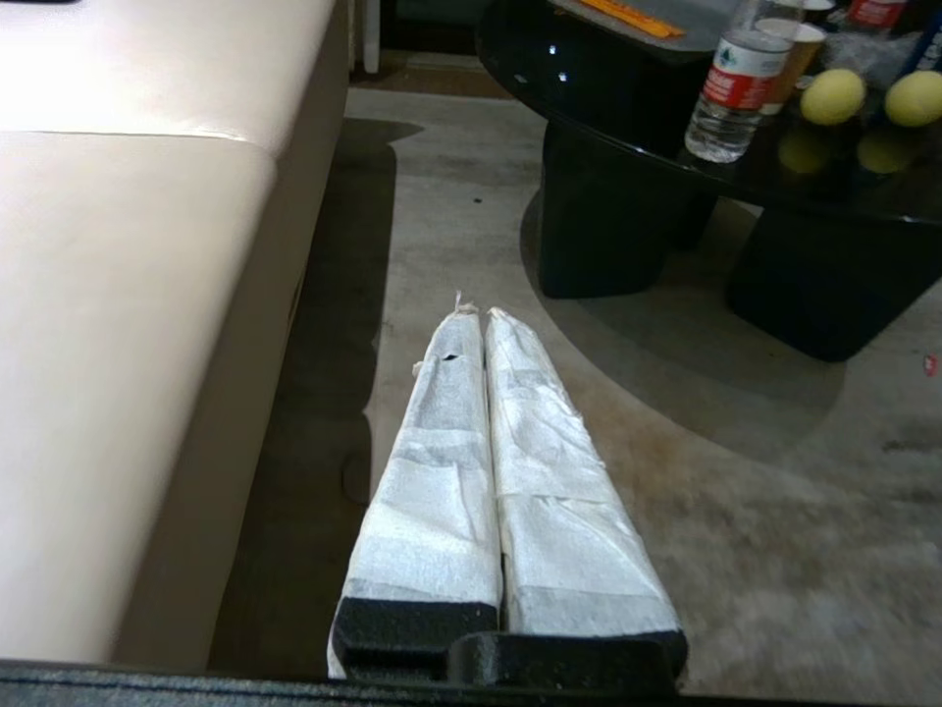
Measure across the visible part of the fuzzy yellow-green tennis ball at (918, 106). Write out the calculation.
Physical size ≈ 6.5 cm
Opposite edges: (918, 72), (918, 126)
Size in the image = 126 − 72 = 54 px
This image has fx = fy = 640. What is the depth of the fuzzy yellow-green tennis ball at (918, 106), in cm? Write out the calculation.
Distance = focal length × physical size / size in the image = 640 × 6.5 / 54 = 77.0 cm
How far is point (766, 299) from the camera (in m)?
1.16
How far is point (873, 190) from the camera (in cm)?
69.6
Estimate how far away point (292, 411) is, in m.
0.98
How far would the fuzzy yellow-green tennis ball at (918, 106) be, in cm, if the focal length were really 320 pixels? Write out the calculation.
Distance = focal length × physical size / size in the image = 320 × 6.5 / 54 = 38.5 cm
